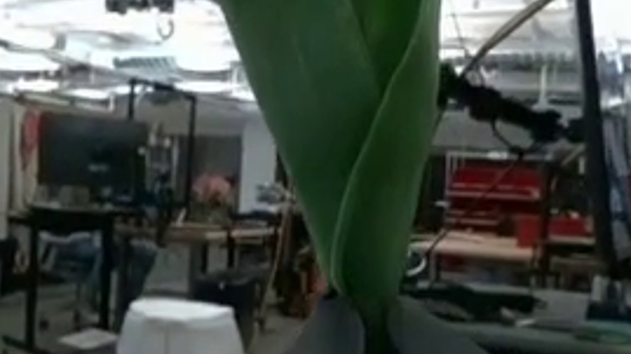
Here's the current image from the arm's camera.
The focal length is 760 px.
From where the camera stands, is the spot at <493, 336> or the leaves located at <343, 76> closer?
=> The leaves located at <343, 76>.
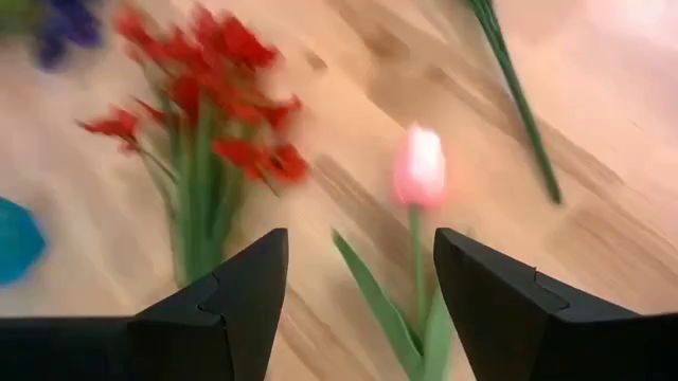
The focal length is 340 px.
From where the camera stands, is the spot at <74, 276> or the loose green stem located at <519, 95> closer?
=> The loose green stem located at <519, 95>.
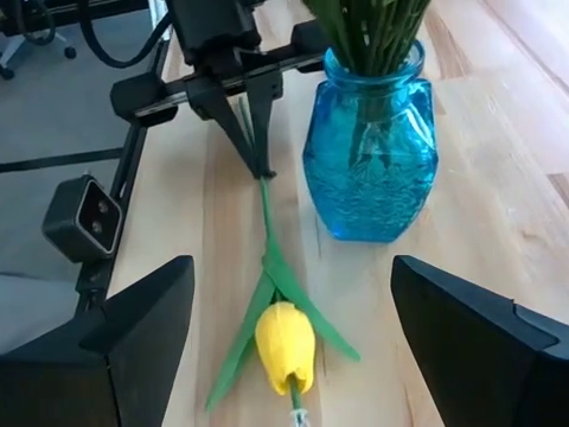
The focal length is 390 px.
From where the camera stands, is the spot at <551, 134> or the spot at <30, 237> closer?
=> The spot at <551, 134>.
